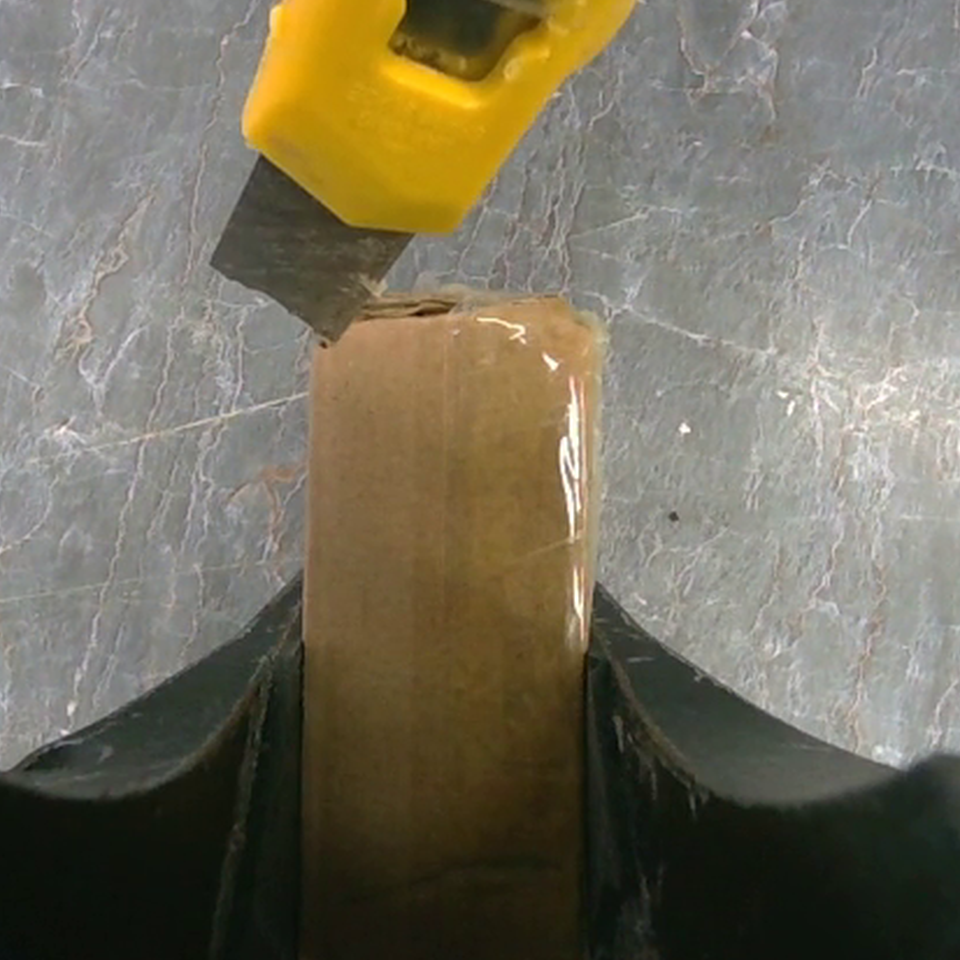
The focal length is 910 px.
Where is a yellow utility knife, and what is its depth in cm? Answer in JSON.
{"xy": [426, 33], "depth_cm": 6.9}
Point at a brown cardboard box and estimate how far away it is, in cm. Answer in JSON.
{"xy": [456, 417], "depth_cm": 10.1}
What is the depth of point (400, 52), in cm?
7.0
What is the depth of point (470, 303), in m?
0.104
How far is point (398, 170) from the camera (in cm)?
7.8
